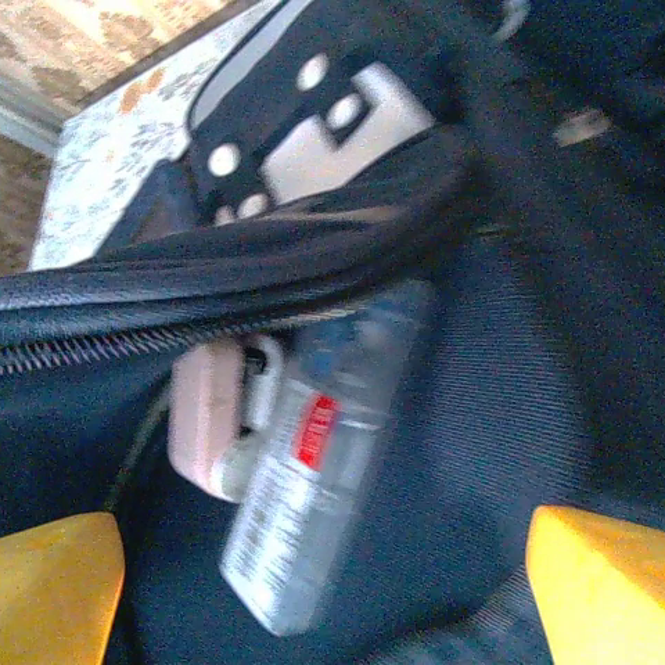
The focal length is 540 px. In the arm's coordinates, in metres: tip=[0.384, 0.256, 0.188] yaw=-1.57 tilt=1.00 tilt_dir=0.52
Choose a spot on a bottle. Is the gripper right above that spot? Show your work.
Bottle: at (315, 456)
Going straight down, the gripper lands at: (471, 537)
Gap right in the picture: about -0.054 m
Gap up in the picture: about 0.028 m
Picture right, in the arm's axes = (cos(yaw), sin(yaw)) = (cos(-1.57), sin(-1.57)) = (0.001, -1.000)
Picture up, in the arm's axes = (-sin(yaw), cos(yaw)) = (1.000, 0.001)
Move = gap right * picture right + gap up * picture up = -0.054 * (0.001, -1.000) + 0.028 * (1.000, 0.001) = (0.028, 0.054) m
Goal = tip + move = (0.384, 0.256) + (0.028, 0.054) = (0.412, 0.310) m
Length of the move = sqrt(0.028^2 + 0.054^2) = 0.061 m
Lined up (within 0.02 m)? 0.061 >= 0.02, so no
